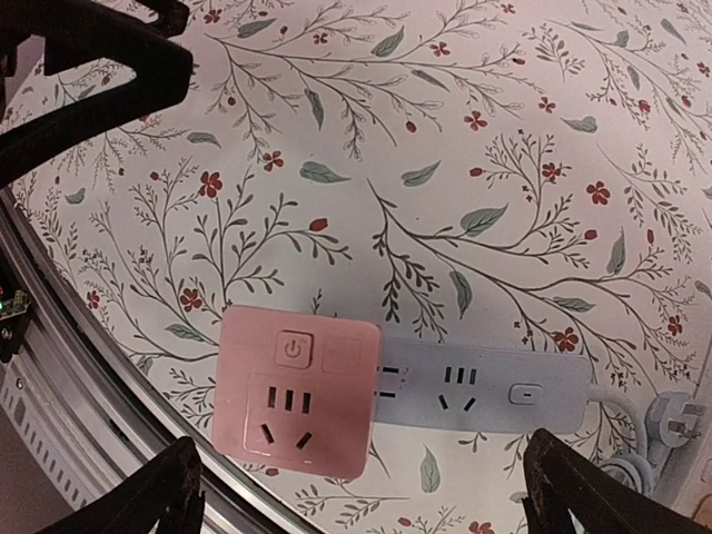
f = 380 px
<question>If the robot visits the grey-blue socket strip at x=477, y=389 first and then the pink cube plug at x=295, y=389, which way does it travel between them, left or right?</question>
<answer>left</answer>
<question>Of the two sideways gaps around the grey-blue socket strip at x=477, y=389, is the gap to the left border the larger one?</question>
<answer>yes</answer>
